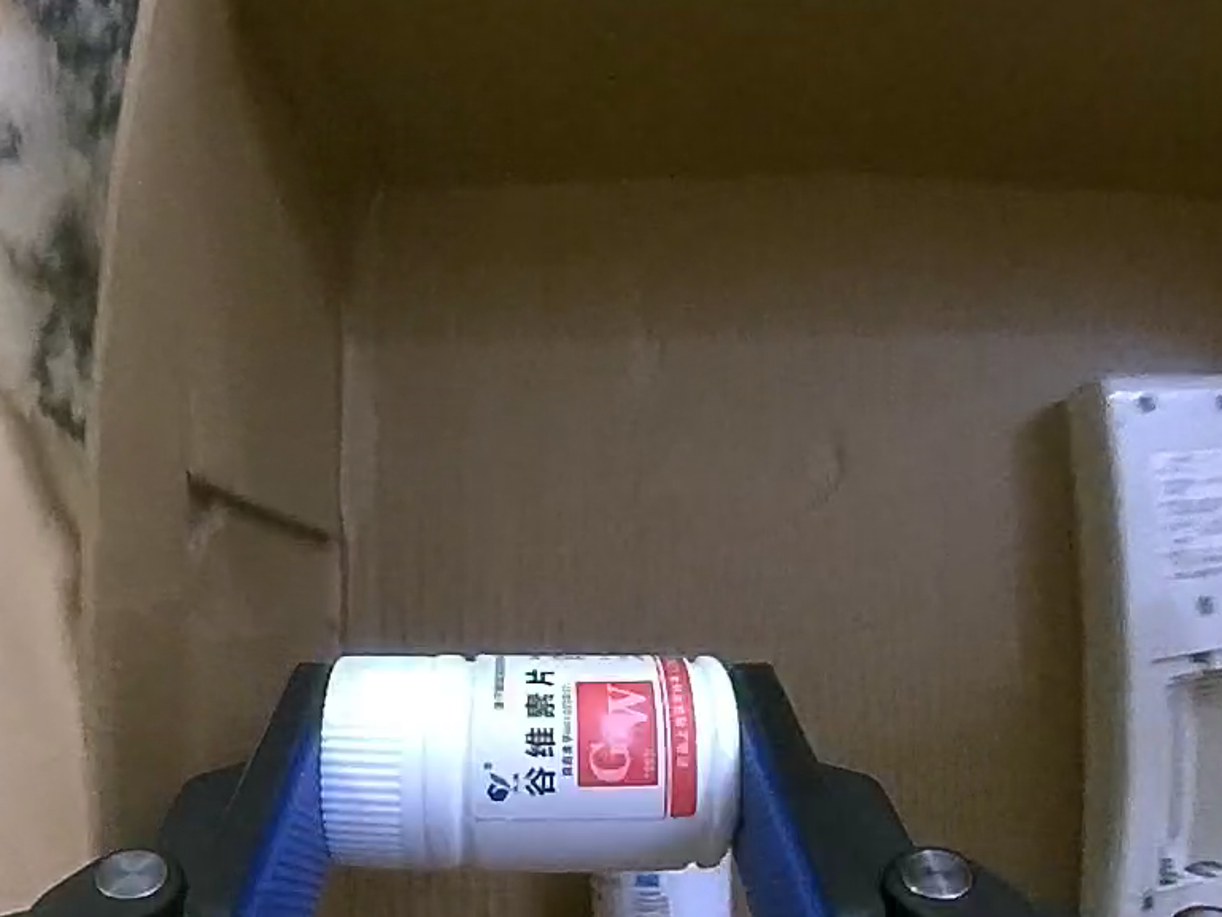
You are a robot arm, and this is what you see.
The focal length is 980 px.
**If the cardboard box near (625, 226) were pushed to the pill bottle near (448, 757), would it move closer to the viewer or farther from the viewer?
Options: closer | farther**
closer

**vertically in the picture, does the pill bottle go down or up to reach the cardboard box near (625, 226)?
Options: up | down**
up

